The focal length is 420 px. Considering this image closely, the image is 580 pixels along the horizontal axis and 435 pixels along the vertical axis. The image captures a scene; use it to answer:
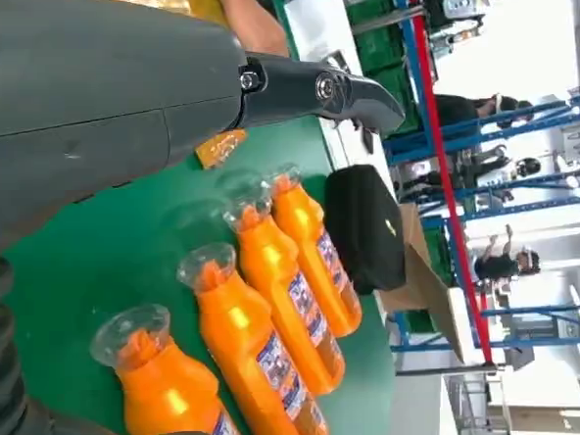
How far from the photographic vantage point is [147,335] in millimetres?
337

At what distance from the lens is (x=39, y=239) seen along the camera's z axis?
323 mm

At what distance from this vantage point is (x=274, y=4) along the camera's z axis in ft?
2.708

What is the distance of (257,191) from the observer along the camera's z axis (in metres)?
0.636

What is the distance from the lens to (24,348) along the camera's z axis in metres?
0.294

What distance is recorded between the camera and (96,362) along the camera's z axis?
341mm

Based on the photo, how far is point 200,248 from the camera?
469mm

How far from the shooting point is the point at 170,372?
1.119ft

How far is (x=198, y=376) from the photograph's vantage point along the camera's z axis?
1.169ft
